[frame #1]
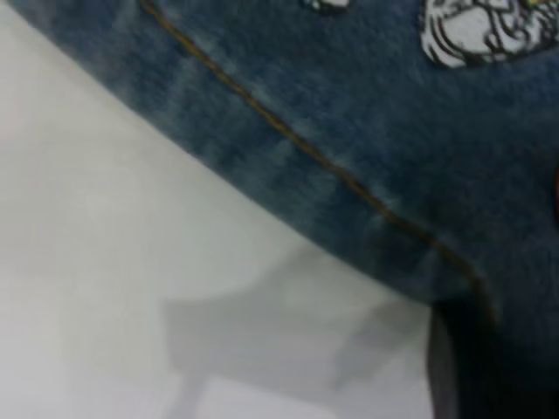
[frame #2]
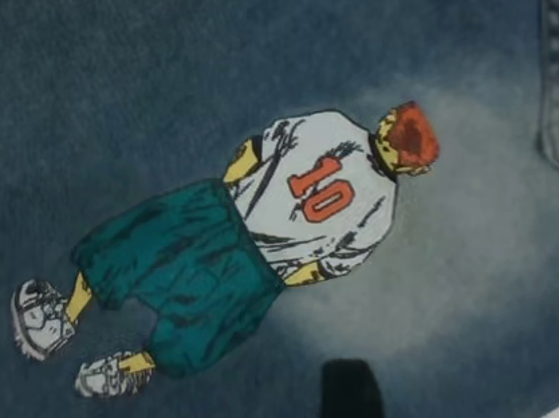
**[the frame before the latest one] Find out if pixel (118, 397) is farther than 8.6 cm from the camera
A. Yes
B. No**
A

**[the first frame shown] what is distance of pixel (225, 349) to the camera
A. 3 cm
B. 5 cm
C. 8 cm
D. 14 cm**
D

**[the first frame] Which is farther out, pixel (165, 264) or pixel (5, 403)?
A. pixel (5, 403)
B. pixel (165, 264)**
A

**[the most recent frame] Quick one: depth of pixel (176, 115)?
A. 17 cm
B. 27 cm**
B

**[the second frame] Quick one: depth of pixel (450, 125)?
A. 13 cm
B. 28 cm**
B

